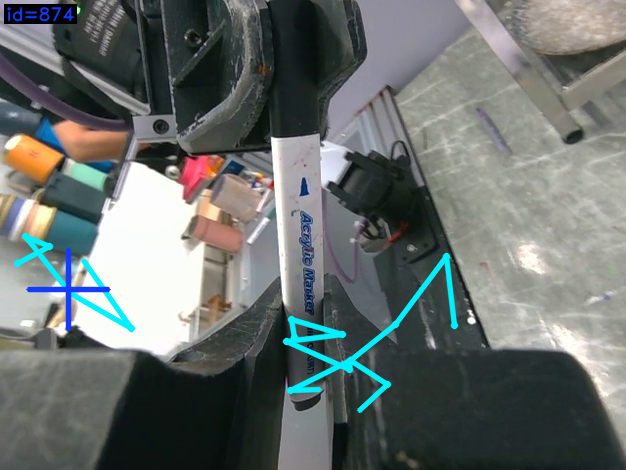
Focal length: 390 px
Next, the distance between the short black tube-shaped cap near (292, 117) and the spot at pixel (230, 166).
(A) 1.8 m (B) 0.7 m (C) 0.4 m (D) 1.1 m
(D)
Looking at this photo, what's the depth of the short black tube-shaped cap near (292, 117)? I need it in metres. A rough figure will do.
0.1 m
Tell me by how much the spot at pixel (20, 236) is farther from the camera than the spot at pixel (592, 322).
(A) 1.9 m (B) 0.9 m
(A)
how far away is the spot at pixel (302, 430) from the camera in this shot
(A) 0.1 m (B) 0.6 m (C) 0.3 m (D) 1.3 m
(B)
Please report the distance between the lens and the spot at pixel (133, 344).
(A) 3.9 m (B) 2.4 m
(B)
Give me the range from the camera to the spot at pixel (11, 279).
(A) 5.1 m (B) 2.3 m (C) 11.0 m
(B)
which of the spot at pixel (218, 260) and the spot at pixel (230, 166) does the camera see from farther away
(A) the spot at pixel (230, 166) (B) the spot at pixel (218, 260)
(B)
